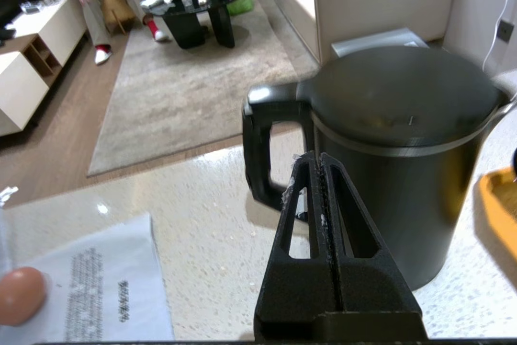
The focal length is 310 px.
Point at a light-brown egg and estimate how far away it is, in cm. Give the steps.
Position in the image: (17, 297)
Edges: (0, 280), (35, 313)
Apparent size = √((35 − 0)² + (313 − 280)²) = 48 px
Actual size ≈ 4.8 cm
Depth = focal length × actual size / apparent size = 310 × 4.8 / 48 = 31.0 cm
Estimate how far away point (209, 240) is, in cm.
36.9
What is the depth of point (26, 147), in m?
2.186
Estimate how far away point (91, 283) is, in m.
0.350
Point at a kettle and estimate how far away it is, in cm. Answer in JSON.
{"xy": [400, 108], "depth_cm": 17.5}
